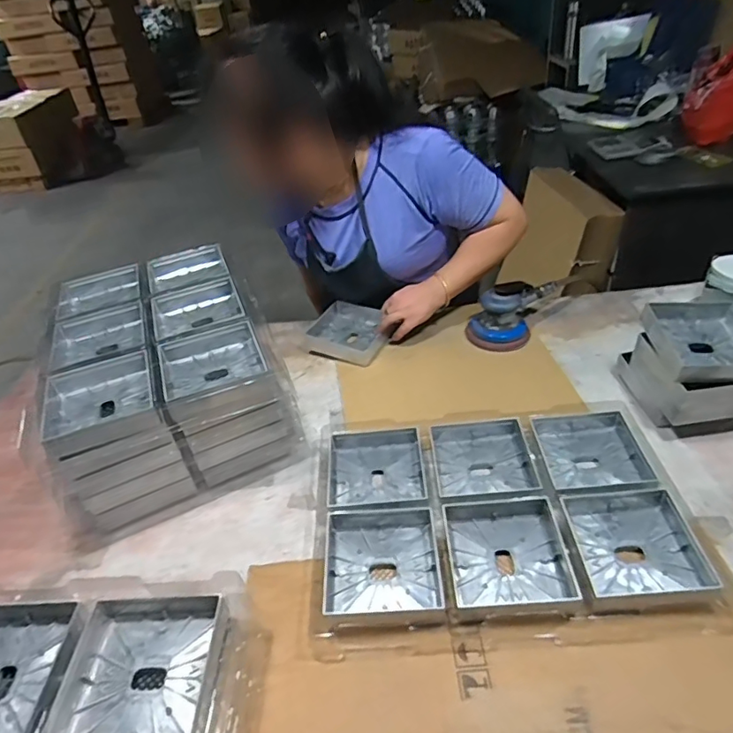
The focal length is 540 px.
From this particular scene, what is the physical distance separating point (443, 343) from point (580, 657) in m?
0.610

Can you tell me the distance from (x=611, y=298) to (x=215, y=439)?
868mm

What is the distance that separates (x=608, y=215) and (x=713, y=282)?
0.904 metres

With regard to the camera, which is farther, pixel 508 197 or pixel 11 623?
pixel 508 197

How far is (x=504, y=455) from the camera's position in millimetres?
816

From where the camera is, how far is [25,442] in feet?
2.262

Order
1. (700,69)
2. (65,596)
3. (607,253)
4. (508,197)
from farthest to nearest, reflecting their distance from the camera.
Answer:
(700,69)
(607,253)
(508,197)
(65,596)

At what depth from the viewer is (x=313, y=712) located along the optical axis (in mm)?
551

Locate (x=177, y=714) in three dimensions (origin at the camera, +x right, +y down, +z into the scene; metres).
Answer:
(-0.173, 0.318, 0.495)

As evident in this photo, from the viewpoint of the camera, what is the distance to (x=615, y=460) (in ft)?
2.566

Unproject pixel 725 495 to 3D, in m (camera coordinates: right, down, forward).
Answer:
(0.488, 0.176, 0.737)

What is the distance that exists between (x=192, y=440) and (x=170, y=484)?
8.1 centimetres

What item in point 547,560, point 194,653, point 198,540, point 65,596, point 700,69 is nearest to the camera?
point 194,653

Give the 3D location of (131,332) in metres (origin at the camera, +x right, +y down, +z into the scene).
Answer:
(-0.391, -0.057, 0.903)

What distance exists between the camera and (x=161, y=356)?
2.635 ft

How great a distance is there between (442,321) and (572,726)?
727 mm

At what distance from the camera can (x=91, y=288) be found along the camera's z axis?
102.5 cm

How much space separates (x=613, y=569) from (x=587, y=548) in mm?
35

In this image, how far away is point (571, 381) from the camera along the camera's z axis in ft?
3.142

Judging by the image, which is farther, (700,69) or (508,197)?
(700,69)

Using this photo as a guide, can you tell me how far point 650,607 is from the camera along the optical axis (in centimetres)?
58.2

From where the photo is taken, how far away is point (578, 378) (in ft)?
3.129

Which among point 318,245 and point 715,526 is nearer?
point 715,526
